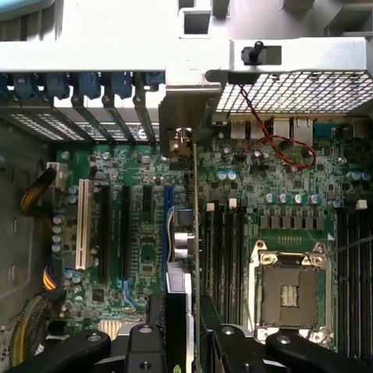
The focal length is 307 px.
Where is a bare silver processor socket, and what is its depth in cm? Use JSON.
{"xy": [289, 291], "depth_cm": 28.5}
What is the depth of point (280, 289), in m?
0.285
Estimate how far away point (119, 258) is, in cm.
29.9
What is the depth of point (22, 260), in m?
0.262
